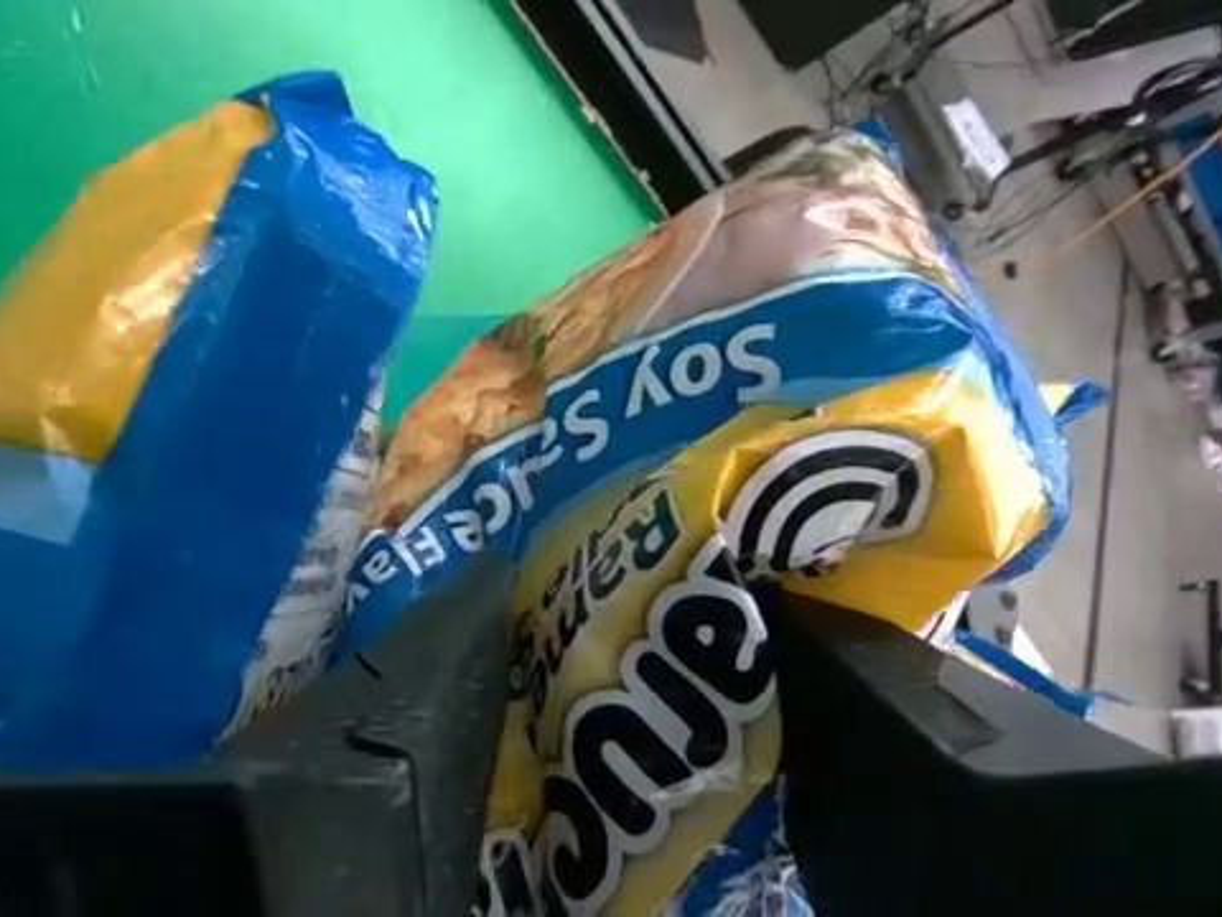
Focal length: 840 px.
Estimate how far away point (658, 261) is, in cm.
12.1
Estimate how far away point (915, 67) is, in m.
2.659
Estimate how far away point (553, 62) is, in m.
0.281
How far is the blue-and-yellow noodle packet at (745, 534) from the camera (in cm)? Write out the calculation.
Physical size ≈ 7.0 cm
Edge pixels: (513, 687), (1016, 358)
Apparent size = √((1016 - 513)² + (687 - 358)²) = 601 px
Depth = focal length × physical size / apparent size = 840 × 7.0 / 601 = 9.8 cm
